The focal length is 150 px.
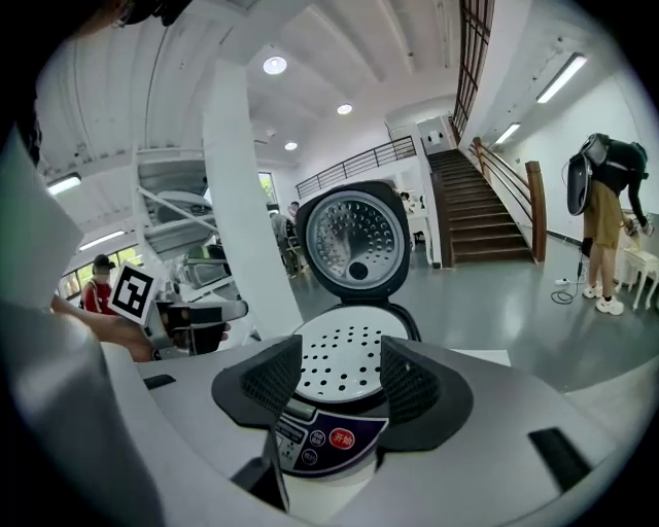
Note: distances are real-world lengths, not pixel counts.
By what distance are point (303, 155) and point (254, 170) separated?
6668 millimetres

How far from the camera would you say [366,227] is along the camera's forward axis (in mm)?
320

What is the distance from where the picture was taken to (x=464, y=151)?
3.036 m

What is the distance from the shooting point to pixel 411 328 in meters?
0.258

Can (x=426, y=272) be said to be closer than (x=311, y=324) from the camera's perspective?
No

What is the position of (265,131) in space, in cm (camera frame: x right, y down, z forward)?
(-256.8, -465.2, 423.0)

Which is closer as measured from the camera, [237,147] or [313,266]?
[313,266]

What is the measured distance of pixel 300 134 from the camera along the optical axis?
17.087 ft

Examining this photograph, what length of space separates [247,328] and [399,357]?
51.86 inches

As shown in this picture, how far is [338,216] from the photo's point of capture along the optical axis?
33.4 cm

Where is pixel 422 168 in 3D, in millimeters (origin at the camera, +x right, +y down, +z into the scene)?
(1119, -1234, 1703)

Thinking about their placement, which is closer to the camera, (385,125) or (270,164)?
(385,125)

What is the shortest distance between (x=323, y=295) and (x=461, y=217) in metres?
2.718

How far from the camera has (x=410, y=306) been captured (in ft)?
4.978

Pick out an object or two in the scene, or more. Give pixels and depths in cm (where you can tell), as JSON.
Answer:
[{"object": "tray", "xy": [345, 362], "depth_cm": 25.6}, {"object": "control panel", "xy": [324, 440]}]

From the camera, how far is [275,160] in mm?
5703

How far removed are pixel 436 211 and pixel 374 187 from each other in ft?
6.570

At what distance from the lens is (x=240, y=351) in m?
0.064
